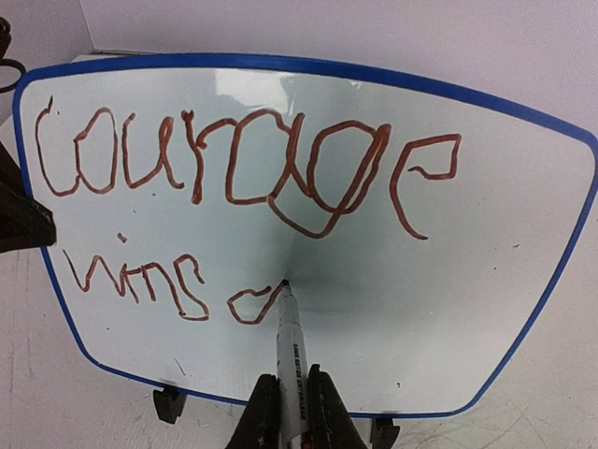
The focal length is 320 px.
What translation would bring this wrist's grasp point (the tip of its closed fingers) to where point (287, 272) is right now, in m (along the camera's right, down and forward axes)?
(-0.004, -0.029, 0.054)

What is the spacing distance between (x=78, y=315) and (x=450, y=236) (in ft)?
0.75

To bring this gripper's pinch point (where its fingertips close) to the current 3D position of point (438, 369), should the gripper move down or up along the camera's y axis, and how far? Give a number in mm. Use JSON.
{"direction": "down", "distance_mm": 39}

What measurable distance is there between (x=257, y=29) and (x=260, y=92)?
420 millimetres

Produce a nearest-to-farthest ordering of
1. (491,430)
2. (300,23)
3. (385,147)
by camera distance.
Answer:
(385,147), (491,430), (300,23)

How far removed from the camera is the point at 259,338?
6.70 inches

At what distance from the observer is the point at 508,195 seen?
120mm

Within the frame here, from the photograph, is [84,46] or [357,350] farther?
[84,46]

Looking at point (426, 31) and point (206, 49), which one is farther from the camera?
point (206, 49)

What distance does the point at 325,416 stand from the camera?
6.7 cm

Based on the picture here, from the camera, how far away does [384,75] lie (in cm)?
10.5

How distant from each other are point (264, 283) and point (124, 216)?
76mm

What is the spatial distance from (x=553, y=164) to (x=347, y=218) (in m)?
0.10

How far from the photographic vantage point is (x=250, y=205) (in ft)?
0.44

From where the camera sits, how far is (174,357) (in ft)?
0.61

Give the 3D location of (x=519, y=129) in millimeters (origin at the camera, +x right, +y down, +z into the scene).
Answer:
(94, -40, 107)

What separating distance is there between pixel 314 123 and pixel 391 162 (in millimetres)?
34

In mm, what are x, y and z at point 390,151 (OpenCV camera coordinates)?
(38, -29, 118)

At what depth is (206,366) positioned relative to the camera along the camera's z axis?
0.615ft

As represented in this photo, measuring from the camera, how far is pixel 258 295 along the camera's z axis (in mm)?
156

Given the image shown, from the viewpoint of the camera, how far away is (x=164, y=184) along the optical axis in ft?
0.44

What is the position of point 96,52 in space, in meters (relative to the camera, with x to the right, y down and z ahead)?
(-0.438, -0.388, 0.561)

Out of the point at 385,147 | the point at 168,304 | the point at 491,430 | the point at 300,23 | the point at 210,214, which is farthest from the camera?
the point at 300,23

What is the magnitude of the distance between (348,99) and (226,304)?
114 millimetres

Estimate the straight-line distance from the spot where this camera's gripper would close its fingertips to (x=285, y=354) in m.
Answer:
0.01

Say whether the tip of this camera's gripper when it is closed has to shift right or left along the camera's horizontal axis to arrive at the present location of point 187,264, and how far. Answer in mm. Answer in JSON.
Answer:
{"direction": "left", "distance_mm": 53}
